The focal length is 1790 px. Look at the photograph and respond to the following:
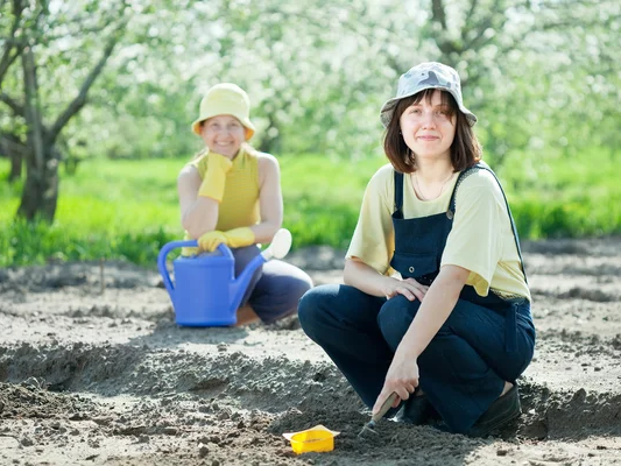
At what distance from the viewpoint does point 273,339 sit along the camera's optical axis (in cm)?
749

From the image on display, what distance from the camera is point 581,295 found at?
9.93m

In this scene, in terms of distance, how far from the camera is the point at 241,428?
5247 millimetres

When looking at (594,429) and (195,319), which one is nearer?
(594,429)

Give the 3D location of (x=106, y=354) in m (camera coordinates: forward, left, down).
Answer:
(6.93, 0.79, 0.47)

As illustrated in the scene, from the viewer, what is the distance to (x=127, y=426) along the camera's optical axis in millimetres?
5314

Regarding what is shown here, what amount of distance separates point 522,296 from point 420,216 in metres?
0.37

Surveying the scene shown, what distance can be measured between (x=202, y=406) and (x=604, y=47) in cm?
1032

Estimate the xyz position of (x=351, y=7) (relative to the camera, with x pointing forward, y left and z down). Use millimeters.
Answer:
(15955, -363, -2005)

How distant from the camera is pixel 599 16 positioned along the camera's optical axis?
15.6 metres

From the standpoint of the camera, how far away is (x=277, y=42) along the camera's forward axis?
15857 millimetres

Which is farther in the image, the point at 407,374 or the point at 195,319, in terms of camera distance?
the point at 195,319

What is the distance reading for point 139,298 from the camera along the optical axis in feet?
32.7

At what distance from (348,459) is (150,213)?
12.3 meters

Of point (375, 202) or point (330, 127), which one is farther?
point (330, 127)

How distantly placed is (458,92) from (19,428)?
164 centimetres

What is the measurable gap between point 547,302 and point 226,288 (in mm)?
2315

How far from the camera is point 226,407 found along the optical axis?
237 inches

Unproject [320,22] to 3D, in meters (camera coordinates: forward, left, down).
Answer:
(15.86, -0.09, -1.86)

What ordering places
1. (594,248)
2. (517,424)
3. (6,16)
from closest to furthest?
(517,424)
(6,16)
(594,248)

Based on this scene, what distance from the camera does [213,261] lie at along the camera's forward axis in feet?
25.6

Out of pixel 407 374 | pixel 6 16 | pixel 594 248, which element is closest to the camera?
pixel 407 374

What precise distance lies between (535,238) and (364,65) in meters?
2.31
